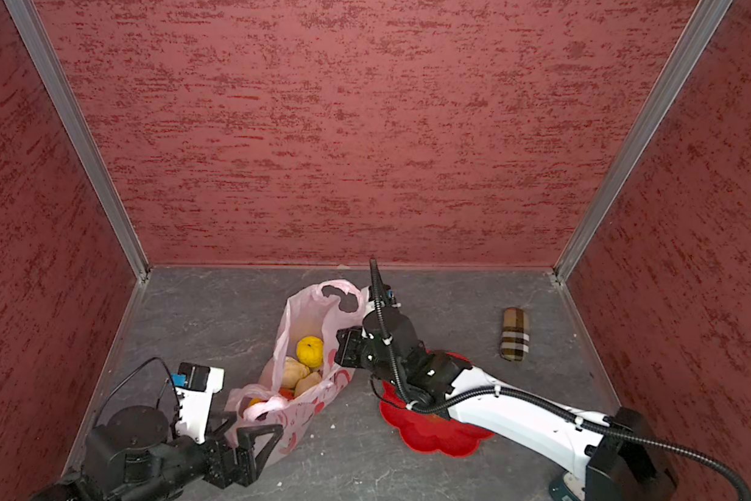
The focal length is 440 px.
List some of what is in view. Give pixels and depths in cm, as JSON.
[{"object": "plaid fabric pouch", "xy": [516, 336], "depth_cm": 105.6}]
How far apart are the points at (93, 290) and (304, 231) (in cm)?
53.1
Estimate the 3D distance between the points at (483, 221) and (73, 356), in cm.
103.1
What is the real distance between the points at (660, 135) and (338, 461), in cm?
95.0
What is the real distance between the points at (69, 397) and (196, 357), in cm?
27.1
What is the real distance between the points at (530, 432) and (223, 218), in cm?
89.5
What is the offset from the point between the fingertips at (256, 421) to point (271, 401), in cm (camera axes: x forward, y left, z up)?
-3.9, -2.6, 3.6
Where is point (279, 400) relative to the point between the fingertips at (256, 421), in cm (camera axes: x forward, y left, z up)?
-3.5, -3.6, 3.7
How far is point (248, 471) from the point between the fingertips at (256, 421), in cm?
10.4
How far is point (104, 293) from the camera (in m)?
1.087
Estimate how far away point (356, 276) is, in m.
1.238
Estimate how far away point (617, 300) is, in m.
1.055
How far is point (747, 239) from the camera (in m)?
0.726
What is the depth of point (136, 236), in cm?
119.5
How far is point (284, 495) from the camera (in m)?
0.852
